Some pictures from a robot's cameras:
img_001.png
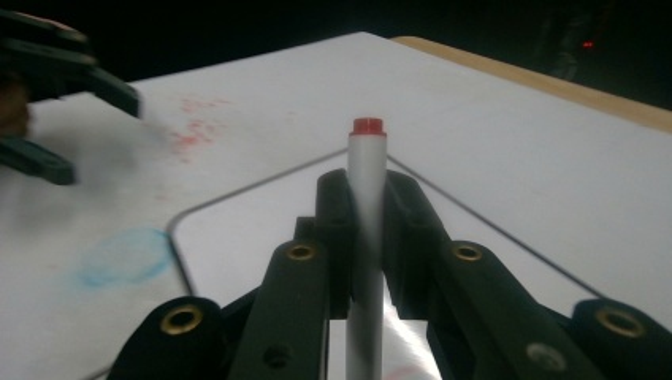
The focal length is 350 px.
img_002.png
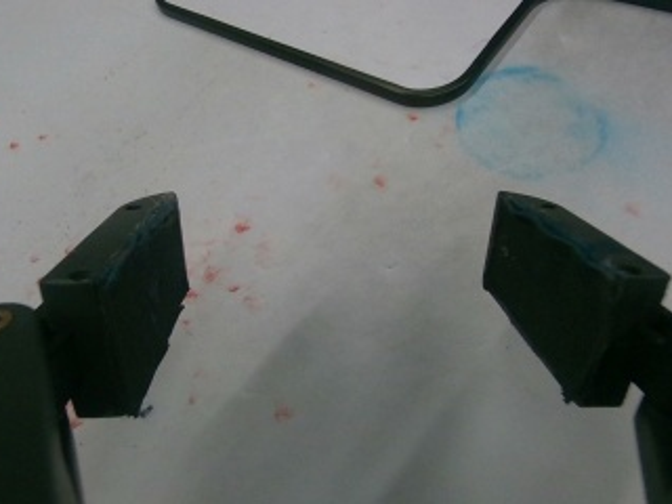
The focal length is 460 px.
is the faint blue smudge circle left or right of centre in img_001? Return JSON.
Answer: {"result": "left"}
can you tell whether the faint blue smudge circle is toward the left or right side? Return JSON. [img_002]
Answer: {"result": "right"}
